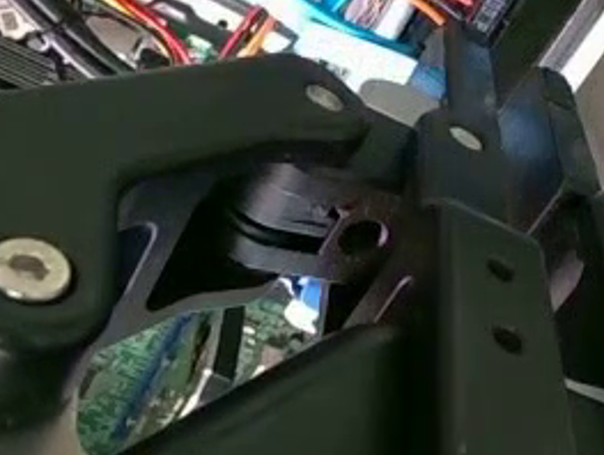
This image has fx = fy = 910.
[request] The point at (242, 116) vs the point at (446, 325): is the first one farther from the camera? Return a boolean.
[reply] True
[request] From the point at (421, 221), how far is the point at (297, 272)?
[reply] The distance from the point at (421, 221) to the point at (297, 272) is 0.7 in.
[request] Of the two, the point at (132, 403) and the point at (19, 387), which is closest to the camera?
[reply] Looking at the point at (132, 403) and the point at (19, 387), what sits nearer the lens is the point at (19, 387).
